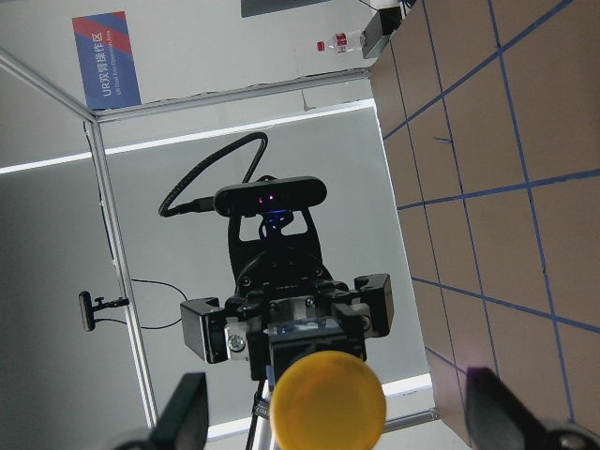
From the camera, how far is point x=30, y=264? A rough figure will do.
Answer: 8 ft.
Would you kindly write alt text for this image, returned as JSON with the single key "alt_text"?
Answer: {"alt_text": "A black robotic device with a camera on top and a round orange-yellow object in front of it, seen at a tilt against a pale panel and a brown tiled surface."}
Distance from the wall sign at x=106, y=58 to point x=268, y=63? A rough figure will do.
Answer: 3 ft.
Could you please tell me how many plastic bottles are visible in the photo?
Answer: There is one plastic bottle visible.
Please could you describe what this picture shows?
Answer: The picture shows a tilted view of a black robotic device with a cabled camera mounted on it and a round orange-yellow object in front, with a metal frame, a pale panel, a blue and red sign and a brown tiled surface around it.
Distance of the wall sign at x=106, y=58 from the lens? A rough figure will do.
Answer: 8 ft.
Checking: how far is point x=83, y=334 from my camera right now? A rough figure will do.
Answer: 8 ft.
